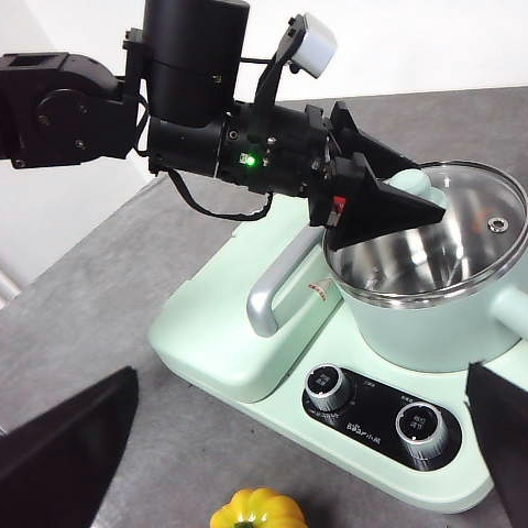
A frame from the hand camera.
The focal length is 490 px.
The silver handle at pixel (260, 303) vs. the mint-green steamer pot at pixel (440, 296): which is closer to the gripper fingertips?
The mint-green steamer pot.

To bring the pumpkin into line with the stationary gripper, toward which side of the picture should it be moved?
Right.

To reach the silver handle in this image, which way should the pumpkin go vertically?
Up.

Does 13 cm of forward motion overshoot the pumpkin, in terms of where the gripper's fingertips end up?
No.

